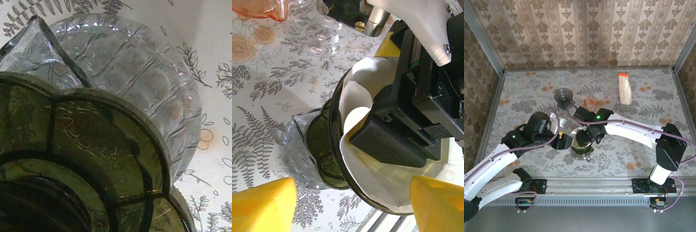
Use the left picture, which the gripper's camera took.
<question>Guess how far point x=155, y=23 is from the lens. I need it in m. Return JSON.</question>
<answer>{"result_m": 0.18}</answer>
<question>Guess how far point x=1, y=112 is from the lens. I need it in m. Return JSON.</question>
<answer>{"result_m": 0.10}</answer>
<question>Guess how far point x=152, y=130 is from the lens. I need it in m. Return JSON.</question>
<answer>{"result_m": 0.09}</answer>
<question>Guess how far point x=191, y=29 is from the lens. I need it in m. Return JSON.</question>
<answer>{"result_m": 0.17}</answer>
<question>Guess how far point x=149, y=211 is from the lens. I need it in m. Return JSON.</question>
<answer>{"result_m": 0.10}</answer>
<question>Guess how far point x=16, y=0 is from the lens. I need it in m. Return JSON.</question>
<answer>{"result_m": 0.19}</answer>
